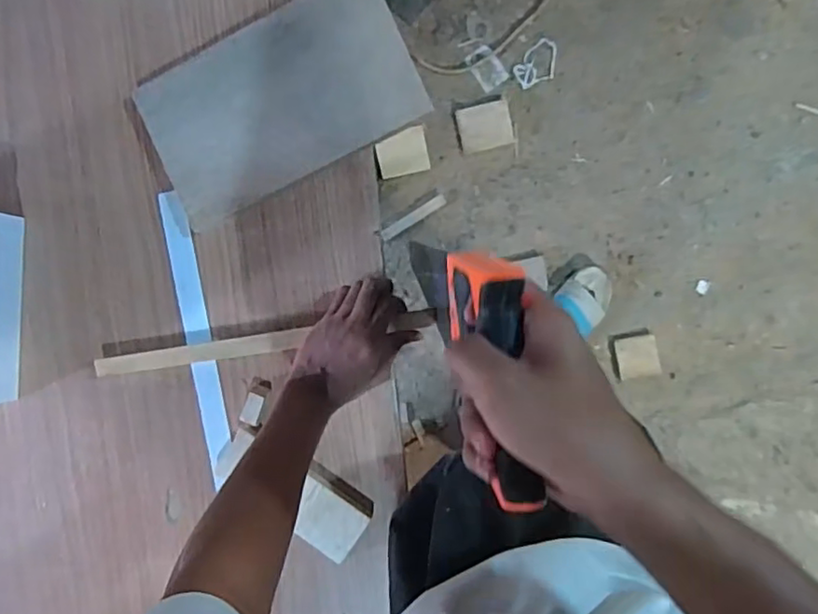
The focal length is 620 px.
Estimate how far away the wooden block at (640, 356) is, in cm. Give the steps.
Edges: (632, 334), (640, 379)
True span ≈ 9.7 cm
Span in pixels = √((640 - 632)² + (379 - 334)²) = 46 px
Depth = focal length · true span / span in pixels = 620 · 9.7 / 46 = 130.7 cm
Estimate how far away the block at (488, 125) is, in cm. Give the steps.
Edges: (456, 133), (512, 120)
True span ≈ 12.1 cm
Span in pixels = √((512 - 456)² + (133 - 120)²) = 57 px
Depth = focal length · true span / span in pixels = 620 · 12.1 / 57 = 131.6 cm
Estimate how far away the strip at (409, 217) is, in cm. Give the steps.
Edges: (381, 238), (445, 196)
True span ≈ 16.7 cm
Span in pixels = √((445 - 381)² + (238 - 196)²) = 77 px
Depth = focal length · true span / span in pixels = 620 · 16.7 / 77 = 134.5 cm
